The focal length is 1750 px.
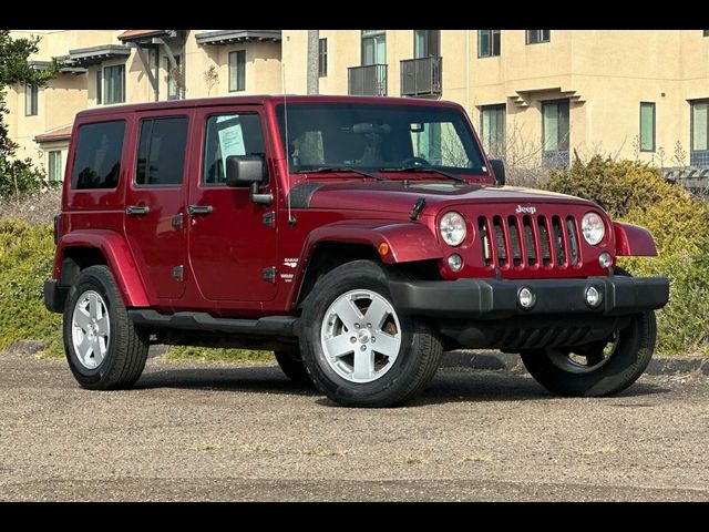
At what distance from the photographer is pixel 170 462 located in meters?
8.81

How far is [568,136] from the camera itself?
46.6 metres

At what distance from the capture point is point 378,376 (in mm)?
11148

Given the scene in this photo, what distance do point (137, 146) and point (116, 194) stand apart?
402 millimetres

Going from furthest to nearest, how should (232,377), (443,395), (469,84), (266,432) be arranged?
(469,84) > (232,377) > (443,395) > (266,432)

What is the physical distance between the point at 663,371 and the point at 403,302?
3.72 m

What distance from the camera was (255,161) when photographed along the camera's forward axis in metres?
12.0

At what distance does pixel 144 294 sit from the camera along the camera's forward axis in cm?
1309

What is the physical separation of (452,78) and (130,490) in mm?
42871

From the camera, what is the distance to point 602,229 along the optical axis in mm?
11633

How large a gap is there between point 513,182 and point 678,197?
6560mm

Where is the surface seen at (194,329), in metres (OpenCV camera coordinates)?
(-1.16, 0.46, 12.72)

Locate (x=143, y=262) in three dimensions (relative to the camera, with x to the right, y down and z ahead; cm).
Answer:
(-159, -3, 1313)

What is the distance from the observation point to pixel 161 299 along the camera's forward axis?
1298 centimetres

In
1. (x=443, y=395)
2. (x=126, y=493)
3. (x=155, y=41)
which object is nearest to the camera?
(x=126, y=493)

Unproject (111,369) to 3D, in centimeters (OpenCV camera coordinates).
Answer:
(-181, 77, 1301)

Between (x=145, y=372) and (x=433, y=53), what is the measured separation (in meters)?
36.2

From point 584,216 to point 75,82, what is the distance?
6548cm

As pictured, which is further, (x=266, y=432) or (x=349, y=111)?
(x=349, y=111)

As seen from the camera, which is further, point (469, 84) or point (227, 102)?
point (469, 84)

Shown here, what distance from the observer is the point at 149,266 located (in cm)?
1308

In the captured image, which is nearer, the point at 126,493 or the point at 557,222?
the point at 126,493

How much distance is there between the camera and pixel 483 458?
28.9 ft
